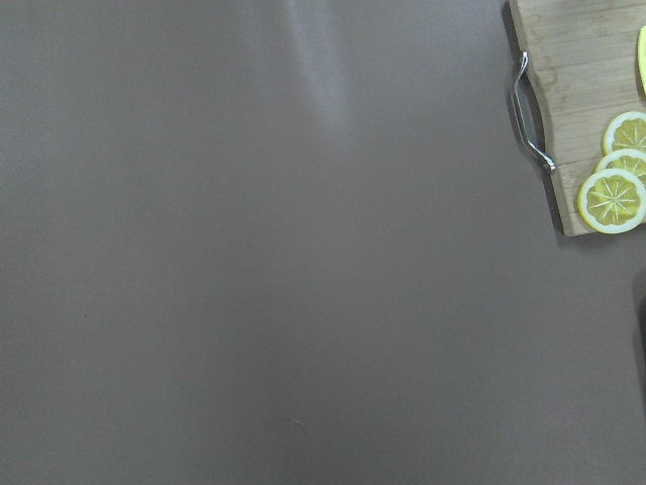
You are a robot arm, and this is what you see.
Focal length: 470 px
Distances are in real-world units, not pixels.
What's the spatial distance between the spot at (479, 349) and the spot at (308, 162)? Roughly is fine.
about 23 cm
What's the spatial distance between the spot at (362, 30) and the spot at (472, 259)? Roughly is fine.
about 24 cm
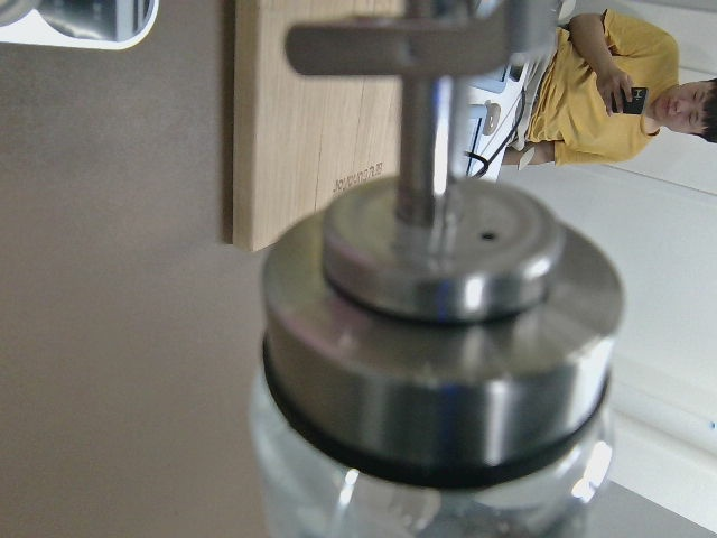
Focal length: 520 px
What's the spatial distance between the spot at (380, 294) and the spot at (212, 24)? Roughly is fine.
about 19 cm
What's the spatial distance between the spot at (574, 104) and the spot at (387, 488)? Roughly is fine.
about 184 cm
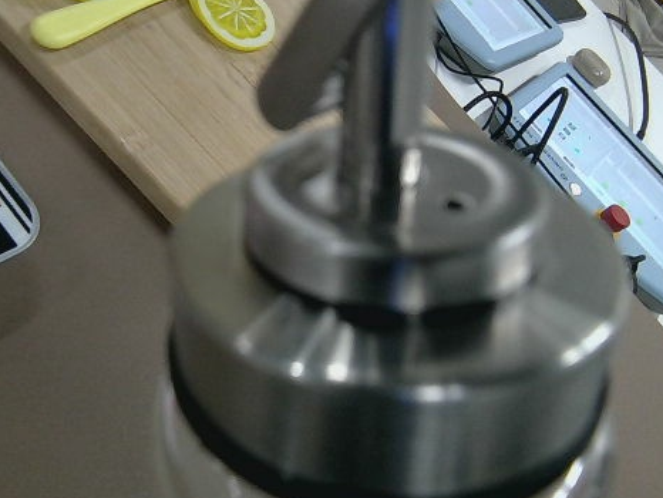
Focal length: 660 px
What's the spatial distance between the spot at (110, 437) and the spot at (194, 239)? Roughly is fine.
about 16 cm
What's the spatial distance between the spot at (349, 61) and the spot at (521, 426)? Roughly is fine.
about 9 cm
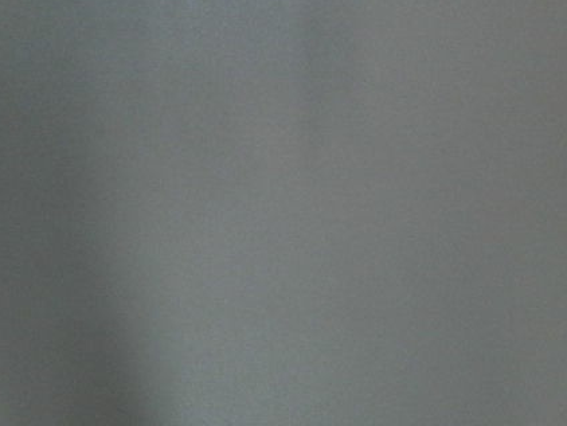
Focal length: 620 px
What's the spatial distance between the spot at (321, 254) and the spot at (245, 98)? Roughly is fine.
about 11 cm
What's the spatial distance between the spot at (354, 153) and the spot at (94, 93)? Roughly is fine.
about 16 cm
